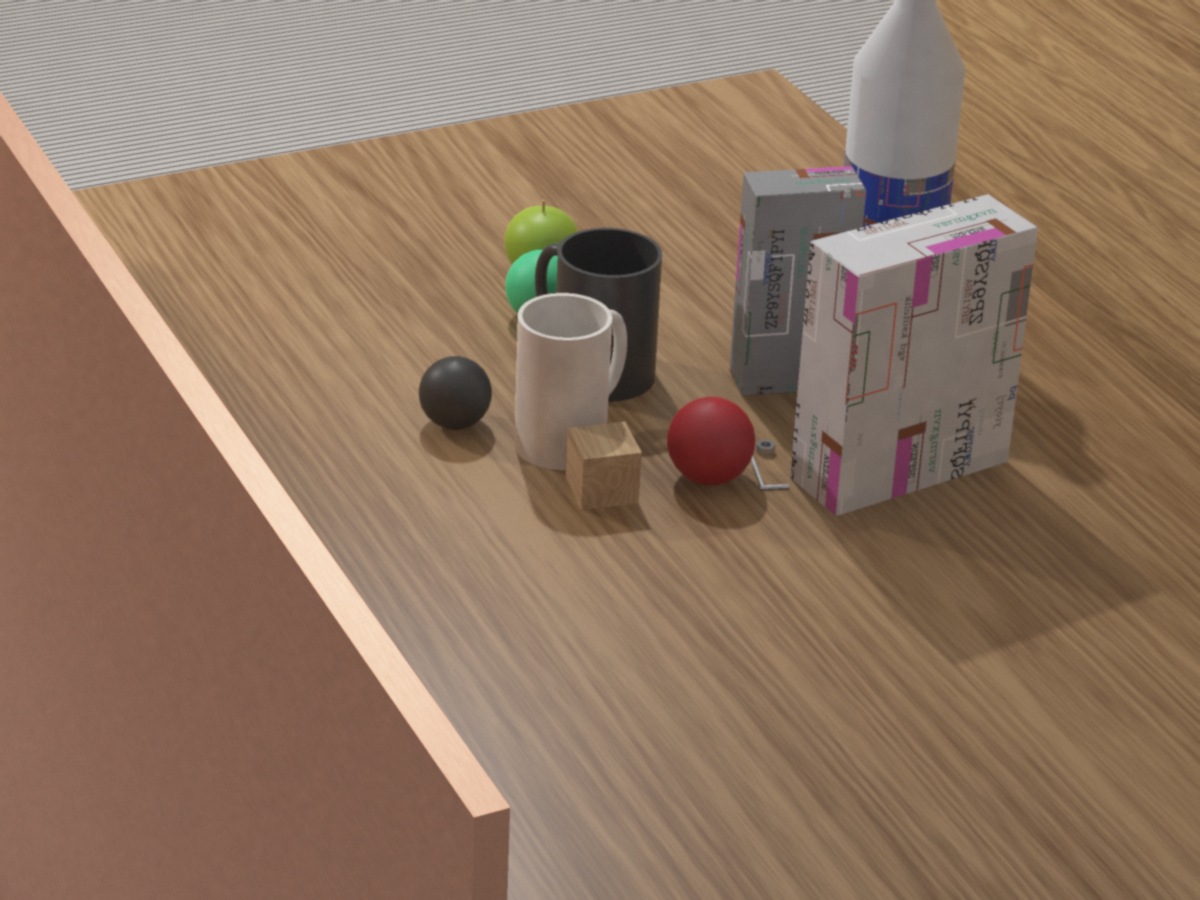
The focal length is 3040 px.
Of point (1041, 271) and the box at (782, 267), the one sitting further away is point (1041, 271).
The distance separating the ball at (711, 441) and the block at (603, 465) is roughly 0.08 m.
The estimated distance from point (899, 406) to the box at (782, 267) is 0.17 m.
